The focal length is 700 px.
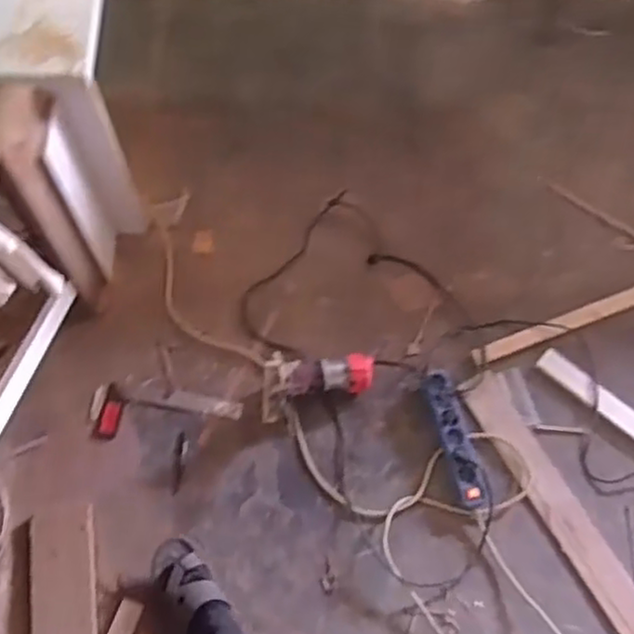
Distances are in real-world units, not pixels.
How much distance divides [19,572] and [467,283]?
1.197m

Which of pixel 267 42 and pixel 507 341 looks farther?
pixel 267 42

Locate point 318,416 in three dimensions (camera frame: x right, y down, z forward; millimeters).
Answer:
(2, 234, 1594)

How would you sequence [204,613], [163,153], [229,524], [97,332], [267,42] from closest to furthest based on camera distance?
[204,613] → [229,524] → [97,332] → [163,153] → [267,42]

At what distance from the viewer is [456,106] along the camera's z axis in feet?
6.146

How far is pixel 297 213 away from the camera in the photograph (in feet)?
5.907

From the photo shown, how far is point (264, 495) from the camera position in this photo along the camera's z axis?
148.8 centimetres

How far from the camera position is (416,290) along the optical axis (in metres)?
1.709

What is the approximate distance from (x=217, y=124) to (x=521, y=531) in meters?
1.284

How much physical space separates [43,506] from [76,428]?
7.55 inches

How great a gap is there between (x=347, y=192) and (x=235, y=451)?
2.302 ft

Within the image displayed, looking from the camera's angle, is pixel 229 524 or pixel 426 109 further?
pixel 426 109

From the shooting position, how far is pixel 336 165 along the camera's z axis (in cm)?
184.9

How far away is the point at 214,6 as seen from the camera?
2.171 meters

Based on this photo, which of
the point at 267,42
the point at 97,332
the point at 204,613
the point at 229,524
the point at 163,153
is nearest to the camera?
the point at 204,613

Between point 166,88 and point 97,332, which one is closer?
point 97,332

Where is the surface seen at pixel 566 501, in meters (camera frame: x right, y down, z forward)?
(0.537, 0.403, 1.502)

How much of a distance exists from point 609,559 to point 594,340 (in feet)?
1.659

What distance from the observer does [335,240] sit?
1780 millimetres

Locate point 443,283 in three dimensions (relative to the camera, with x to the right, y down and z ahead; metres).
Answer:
(0.295, -0.067, 1.705)

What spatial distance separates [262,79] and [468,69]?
54.8cm

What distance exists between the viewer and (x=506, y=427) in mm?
1566

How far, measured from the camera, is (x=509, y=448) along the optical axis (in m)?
1.540
